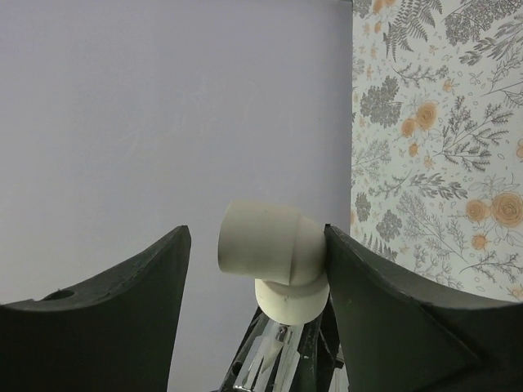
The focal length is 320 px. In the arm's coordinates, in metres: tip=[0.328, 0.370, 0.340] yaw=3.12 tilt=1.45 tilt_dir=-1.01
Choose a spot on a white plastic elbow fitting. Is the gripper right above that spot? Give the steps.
White plastic elbow fitting: at (270, 244)
Spot straight below the gripper: right of the picture
Gap right in the picture ≈ 0.020 m, after correcting for the viewing angle (in raw pixels, the point is left of the landing spot)
Gap up in the picture ≈ -0.004 m
Picture right, in the arm's axes = (cos(yaw), sin(yaw)) = (cos(3.12), sin(3.12)) = (-1.000, 0.022)
Picture up, in the arm's axes = (-sin(yaw), cos(yaw)) = (-0.022, -1.000)
Move = gap right × picture right + gap up × picture up = 0.020 × (-1.000, 0.022) + (-0.004) × (-0.022, -1.000) = (-0.020, 0.004) m
Goal = tip + move = (0.328, 0.370) + (-0.020, 0.004) = (0.308, 0.374) m
Length of the move = √((-0.020)² + 0.004²) = 0.02040 m
Lined up (within 0.02 m)? 0.02040 ≥ 0.02, so no
